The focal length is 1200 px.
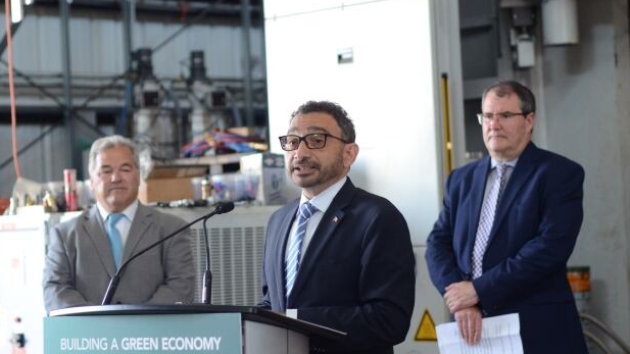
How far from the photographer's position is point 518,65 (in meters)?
6.17

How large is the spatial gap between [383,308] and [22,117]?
1050cm

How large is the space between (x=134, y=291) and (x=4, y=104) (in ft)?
30.7

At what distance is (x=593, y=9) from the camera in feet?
20.2

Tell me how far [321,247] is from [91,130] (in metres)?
10.9

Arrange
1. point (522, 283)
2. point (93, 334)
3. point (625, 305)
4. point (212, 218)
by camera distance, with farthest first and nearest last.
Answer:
point (625, 305), point (212, 218), point (522, 283), point (93, 334)

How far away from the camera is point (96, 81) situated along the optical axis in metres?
13.7

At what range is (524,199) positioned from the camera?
3.59 m

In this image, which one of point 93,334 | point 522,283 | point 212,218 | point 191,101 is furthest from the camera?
point 191,101

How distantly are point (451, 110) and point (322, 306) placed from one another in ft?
7.86

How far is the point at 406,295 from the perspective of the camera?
292 cm

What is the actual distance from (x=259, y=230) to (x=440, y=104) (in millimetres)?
947

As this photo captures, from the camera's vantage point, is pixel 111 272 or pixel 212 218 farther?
pixel 212 218

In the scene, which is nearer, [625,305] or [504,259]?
[504,259]

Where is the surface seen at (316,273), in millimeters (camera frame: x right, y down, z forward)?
(2, 238, 2957)

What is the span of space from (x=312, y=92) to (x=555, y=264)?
7.35 feet

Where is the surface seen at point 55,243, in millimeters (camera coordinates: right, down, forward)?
(-903, 231, 4173)

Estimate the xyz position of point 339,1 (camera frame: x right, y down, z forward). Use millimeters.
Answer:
(111, -799, 5467)

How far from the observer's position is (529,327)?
3.53 m

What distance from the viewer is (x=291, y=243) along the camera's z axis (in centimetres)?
308

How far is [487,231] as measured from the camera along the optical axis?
3656mm

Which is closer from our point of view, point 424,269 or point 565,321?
point 565,321

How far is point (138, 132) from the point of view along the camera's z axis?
11.8m
